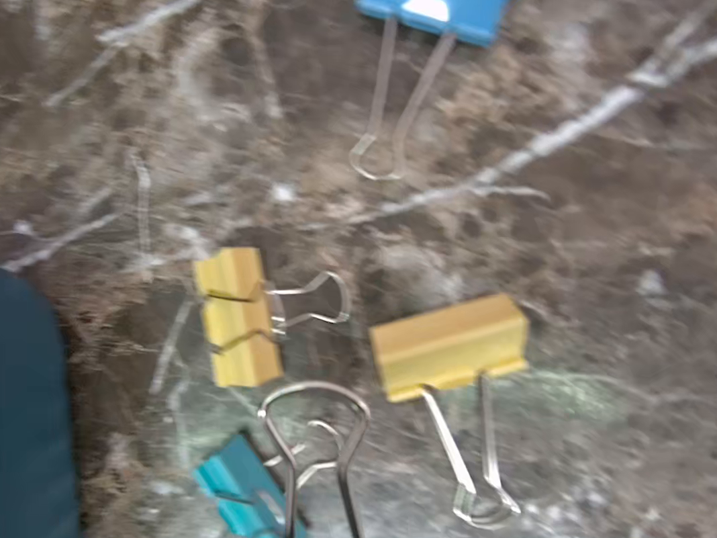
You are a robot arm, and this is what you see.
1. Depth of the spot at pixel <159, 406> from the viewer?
18.6 cm.
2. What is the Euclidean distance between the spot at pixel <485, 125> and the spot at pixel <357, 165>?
4.9 cm.
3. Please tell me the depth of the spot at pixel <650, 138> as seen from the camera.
18.7 cm.
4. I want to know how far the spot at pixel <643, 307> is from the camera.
18.5 cm.
